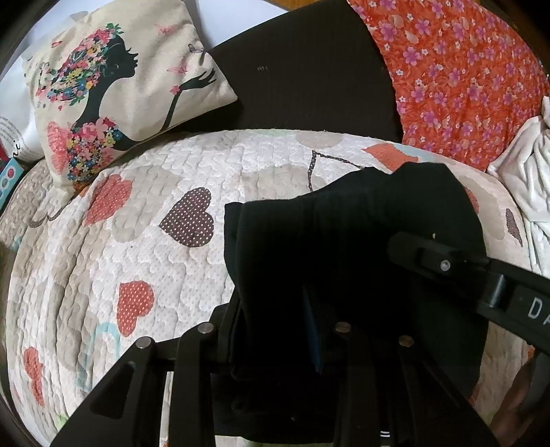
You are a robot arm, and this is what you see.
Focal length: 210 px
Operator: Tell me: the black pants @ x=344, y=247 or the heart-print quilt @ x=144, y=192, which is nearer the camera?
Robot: the black pants
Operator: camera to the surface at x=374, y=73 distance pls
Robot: 24.9 centimeters
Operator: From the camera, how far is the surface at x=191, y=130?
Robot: 36.5 centimeters
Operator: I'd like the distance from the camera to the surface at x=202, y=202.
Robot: 23.9 centimeters
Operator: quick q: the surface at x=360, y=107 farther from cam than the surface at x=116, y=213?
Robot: yep
